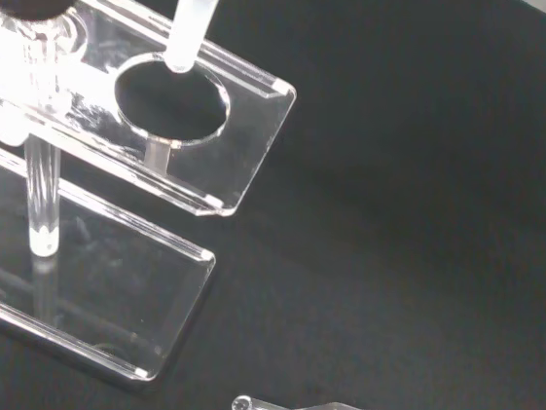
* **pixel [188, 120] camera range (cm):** 46.6
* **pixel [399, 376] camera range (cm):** 40.8
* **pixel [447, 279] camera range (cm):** 46.3
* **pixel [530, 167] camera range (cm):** 56.0
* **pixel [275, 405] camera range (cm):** 36.7
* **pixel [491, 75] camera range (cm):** 61.6
